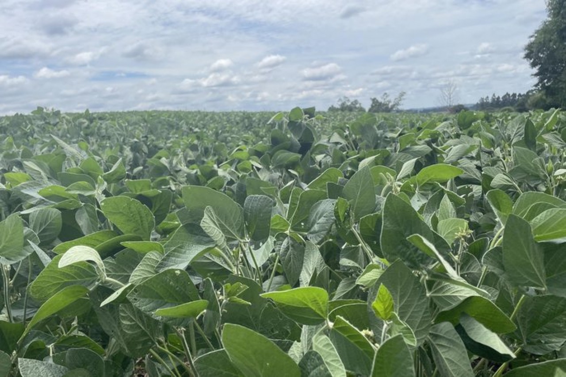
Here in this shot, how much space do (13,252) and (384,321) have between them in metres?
0.76

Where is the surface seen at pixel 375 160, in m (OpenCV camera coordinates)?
(0.34, -0.10, 1.85)

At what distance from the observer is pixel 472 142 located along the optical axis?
7.42 feet

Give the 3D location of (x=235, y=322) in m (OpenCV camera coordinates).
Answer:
(-0.08, 0.22, 0.84)

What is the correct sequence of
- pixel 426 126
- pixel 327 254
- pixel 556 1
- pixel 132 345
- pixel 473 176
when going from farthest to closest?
pixel 556 1 → pixel 426 126 → pixel 473 176 → pixel 327 254 → pixel 132 345

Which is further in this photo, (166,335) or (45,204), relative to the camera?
(45,204)

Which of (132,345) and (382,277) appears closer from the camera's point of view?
(382,277)

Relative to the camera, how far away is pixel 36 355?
37.3 inches

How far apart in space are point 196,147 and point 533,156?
2719 millimetres

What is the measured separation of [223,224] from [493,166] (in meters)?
1.72

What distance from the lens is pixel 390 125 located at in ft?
16.6

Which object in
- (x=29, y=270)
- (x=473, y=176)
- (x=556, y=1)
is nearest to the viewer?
(x=29, y=270)

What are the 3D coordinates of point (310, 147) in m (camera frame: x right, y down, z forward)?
(0.13, -0.19, 2.32)

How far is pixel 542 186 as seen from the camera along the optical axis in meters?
1.78

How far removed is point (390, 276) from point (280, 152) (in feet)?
4.30

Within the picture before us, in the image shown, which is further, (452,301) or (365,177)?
(365,177)

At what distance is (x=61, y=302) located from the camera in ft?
2.76

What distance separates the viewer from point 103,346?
1.19 metres

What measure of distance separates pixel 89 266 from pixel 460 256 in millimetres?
649

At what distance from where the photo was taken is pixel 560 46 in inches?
1742

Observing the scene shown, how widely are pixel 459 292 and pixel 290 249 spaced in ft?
1.30

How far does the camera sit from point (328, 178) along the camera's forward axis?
1.34m

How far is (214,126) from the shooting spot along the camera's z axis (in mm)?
11961
